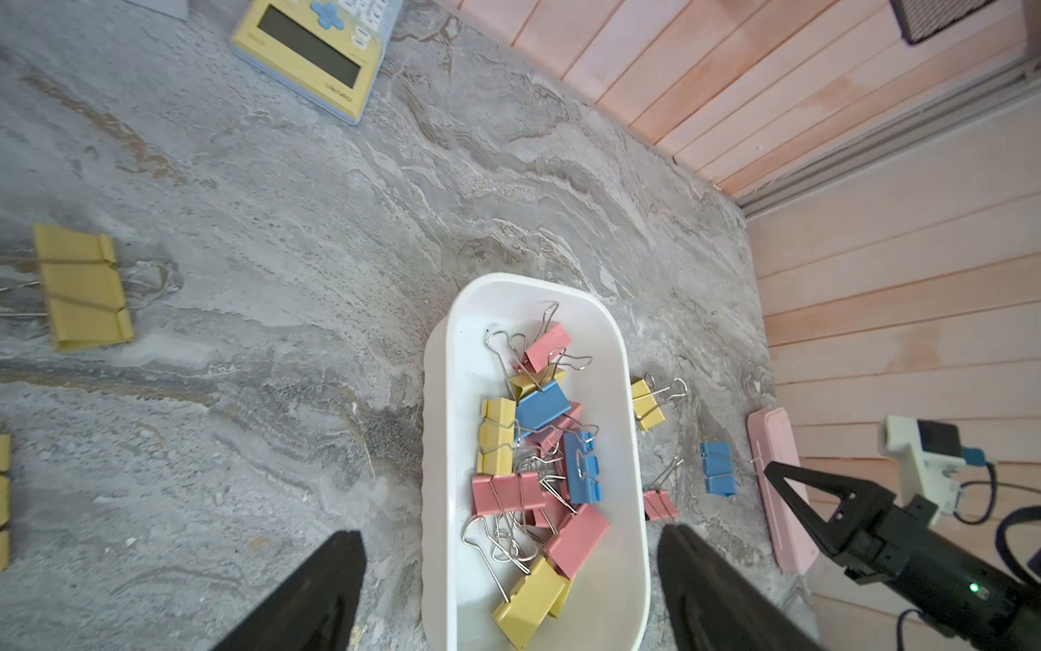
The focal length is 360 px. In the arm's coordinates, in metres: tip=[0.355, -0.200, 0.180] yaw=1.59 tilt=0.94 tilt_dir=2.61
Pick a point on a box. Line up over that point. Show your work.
Box: pixel (439, 451)
Going straight down, the gripper lands at: (357, 488)
Offset right in the image ≈ 0.029 m
Offset up in the image ≈ 0.020 m
Image right, in the arm's axes = (cos(yaw), sin(yaw)) = (cos(1.59), sin(1.59)) = (-0.019, 1.000)
Image up, in the arm's axes = (-sin(yaw), cos(yaw)) = (-1.000, -0.019)
Move = offset right × image right + offset up × image up = 0.029 × (-0.019, 1.000) + 0.020 × (-1.000, -0.019) = (-0.021, 0.029) m
Target = tip + move = (0.355, -0.200) + (-0.021, 0.029) = (0.334, -0.171) m
Distance to move = √((-0.021)² + 0.029²) = 0.036 m
Already lined up (within 0.02 m)? 0.036 ≥ 0.02, so no
